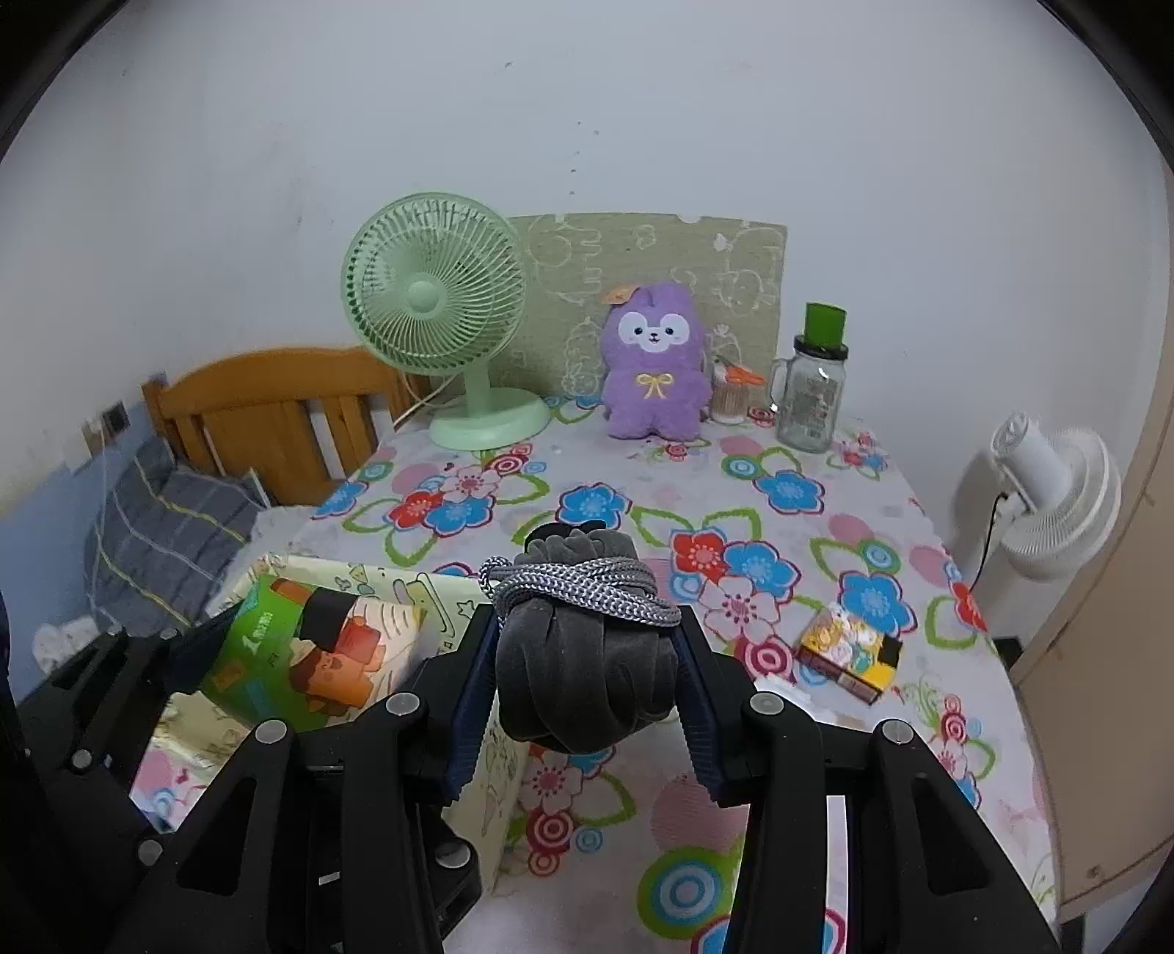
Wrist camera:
Prompt: Suppose the length of the colourful small box near column 841, row 647 minus the length of the purple plush toy came out above zero. Must something have gone wrong?
Response: yes

Prompt: Would it be wrong to call the purple plush toy the larger one compared with the colourful small box near column 841, row 647?
Response: no

Prompt: Were the two exactly the same model, which would appear bigger in this gripper's view, the green packet near column 307, row 657 or the purple plush toy?
Response: the green packet

Prompt: Starting from the centre of the picture, which direction leads toward the green packet near column 307, row 657, left or right?
Response: left

Prompt: A gripper starting at the camera moves straight at a fixed speed. Which of the green packet near column 307, row 657 or the purple plush toy takes more time to reach?
Response: the purple plush toy

Prompt: If a horizontal line swept up the image from its bottom edge, which would it touch first, the green packet near column 307, row 657 or the purple plush toy?
Response: the green packet

